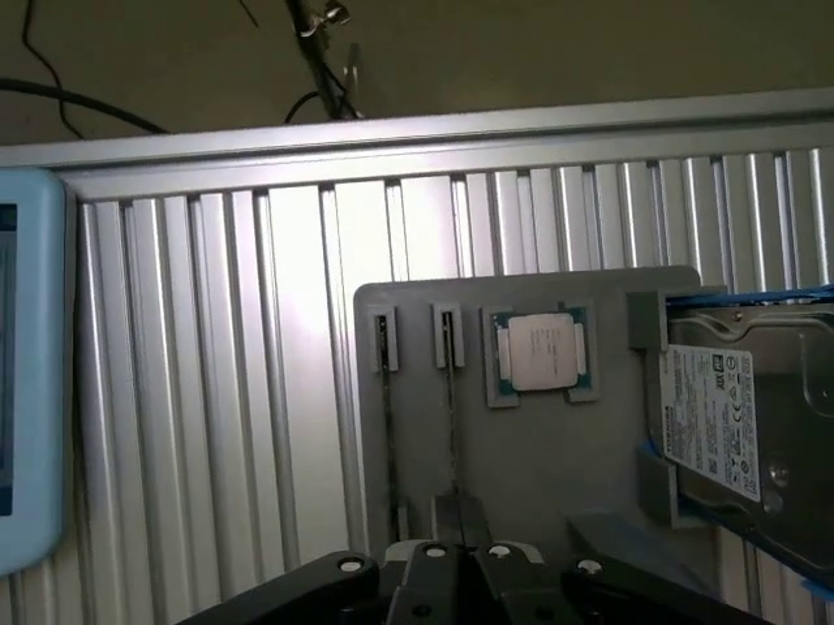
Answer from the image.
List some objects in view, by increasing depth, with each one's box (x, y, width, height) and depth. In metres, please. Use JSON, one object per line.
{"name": "silver hard drive", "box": [649, 303, 185, 275], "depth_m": 0.210}
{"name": "light blue tablet device", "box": [0, 169, 76, 407], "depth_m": 0.270}
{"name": "gray plastic tray", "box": [354, 267, 360, 311], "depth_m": 0.301}

